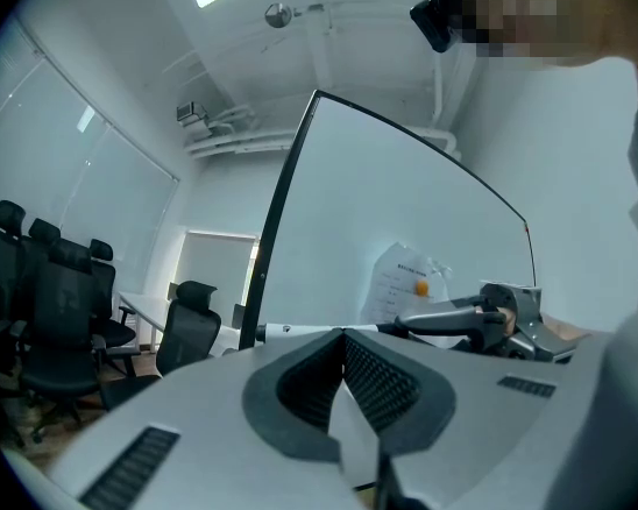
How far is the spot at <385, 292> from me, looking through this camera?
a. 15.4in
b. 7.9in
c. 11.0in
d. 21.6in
c.
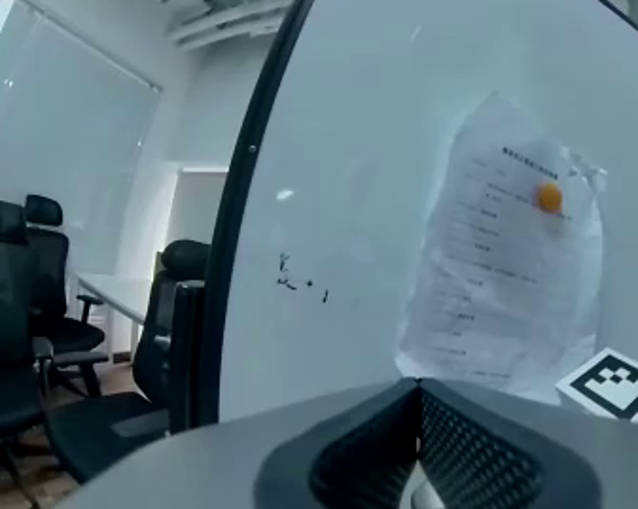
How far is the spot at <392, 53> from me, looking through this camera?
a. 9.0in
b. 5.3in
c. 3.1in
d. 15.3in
a.
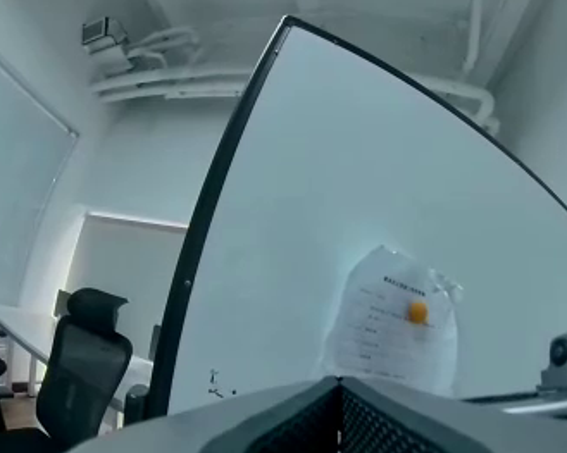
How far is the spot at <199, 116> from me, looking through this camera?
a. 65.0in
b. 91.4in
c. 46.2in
b.
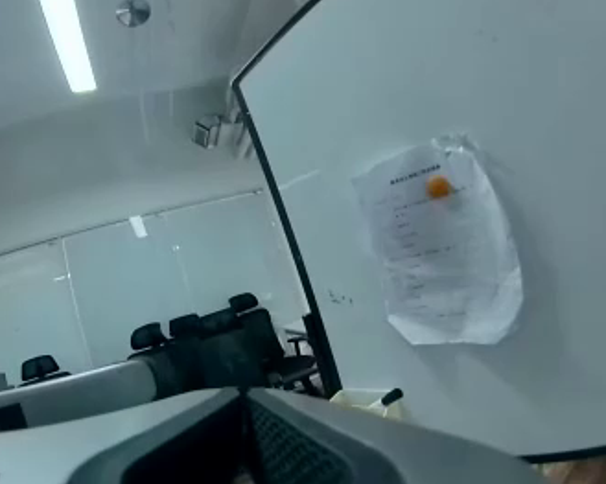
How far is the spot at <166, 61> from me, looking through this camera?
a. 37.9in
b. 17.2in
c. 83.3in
c.
